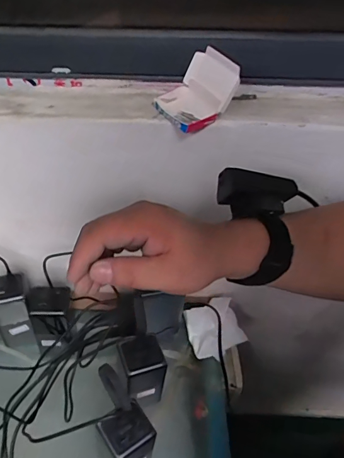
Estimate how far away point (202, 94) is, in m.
0.41
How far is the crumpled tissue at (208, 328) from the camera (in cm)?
64.9
